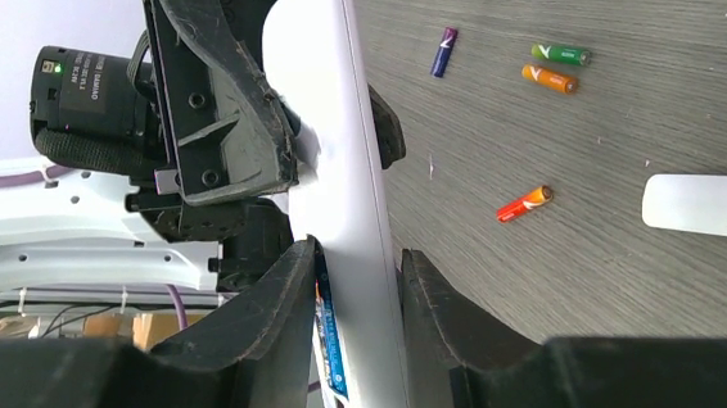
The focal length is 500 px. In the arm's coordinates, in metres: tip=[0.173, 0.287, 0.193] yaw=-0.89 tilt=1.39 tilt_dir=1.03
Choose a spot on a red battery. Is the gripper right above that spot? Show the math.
Red battery: pixel (522, 204)
Spot straight below the gripper: (703, 291)
Offset right in the picture: about -0.096 m
Offset up in the picture: about 0.063 m
Picture right, in the arm's axes = (cos(yaw), sin(yaw)) = (cos(-0.89), sin(-0.89)) = (0.629, -0.777)
Picture up, in the arm's axes = (-sin(yaw), cos(yaw)) = (0.777, 0.629)
Move = offset right * picture right + offset up * picture up = -0.096 * (0.629, -0.777) + 0.063 * (0.777, 0.629) = (-0.011, 0.114) m
New position = tip + move = (0.173, 0.287) + (-0.011, 0.114) = (0.162, 0.401) m
Distance to move = sqrt((-0.011)^2 + 0.114^2) = 0.115 m
Lined up (within 0.02 m)? 0.115 >= 0.02, so no
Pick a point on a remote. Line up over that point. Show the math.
Remote: pixel (335, 118)
Spot straight below the gripper: (703, 291)
Offset right in the picture: about 0.025 m (measured parallel to the ground, though from here the point appears left of the landing spot)
Offset up in the picture: about 0.029 m
Picture right, in the arm's axes = (cos(yaw), sin(yaw)) = (cos(-0.89), sin(-0.89)) = (0.629, -0.777)
Picture up, in the arm's axes = (-sin(yaw), cos(yaw)) = (0.777, 0.629)
Move = offset right * picture right + offset up * picture up = 0.025 * (0.629, -0.777) + 0.029 * (0.777, 0.629) = (0.038, -0.001) m
New position = tip + move = (0.173, 0.287) + (0.038, -0.001) = (0.211, 0.286) m
Distance to move = sqrt(0.038^2 + (-0.001)^2) = 0.038 m
Lined up already (within 0.02 m)? 0.038 >= 0.02, so no
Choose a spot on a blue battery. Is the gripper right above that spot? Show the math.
Blue battery: pixel (330, 336)
Spot straight below the gripper: (703, 291)
Offset right in the picture: about 0.003 m
Offset up in the picture: about -0.024 m
Picture right, in the arm's axes = (cos(yaw), sin(yaw)) = (cos(-0.89), sin(-0.89)) = (0.629, -0.777)
Picture up, in the arm's axes = (-sin(yaw), cos(yaw)) = (0.777, 0.629)
Move = offset right * picture right + offset up * picture up = 0.003 * (0.629, -0.777) + (-0.024) * (0.777, 0.629) = (-0.017, -0.017) m
New position = tip + move = (0.173, 0.287) + (-0.017, -0.017) = (0.156, 0.270) m
Distance to move = sqrt((-0.017)^2 + (-0.017)^2) = 0.024 m
Lined up (within 0.02 m)? 0.024 >= 0.02, so no
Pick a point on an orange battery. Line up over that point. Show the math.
Orange battery: pixel (547, 78)
Spot straight below the gripper: (703, 291)
Offset right in the picture: about -0.061 m
Offset up in the picture: about 0.137 m
Picture right, in the arm's axes = (cos(yaw), sin(yaw)) = (cos(-0.89), sin(-0.89)) = (0.629, -0.777)
Picture up, in the arm's axes = (-sin(yaw), cos(yaw)) = (0.777, 0.629)
Move = offset right * picture right + offset up * picture up = -0.061 * (0.629, -0.777) + 0.137 * (0.777, 0.629) = (0.068, 0.134) m
New position = tip + move = (0.173, 0.287) + (0.068, 0.134) = (0.241, 0.421) m
Distance to move = sqrt(0.068^2 + 0.134^2) = 0.150 m
Lined up already (within 0.02 m)? 0.150 >= 0.02, so no
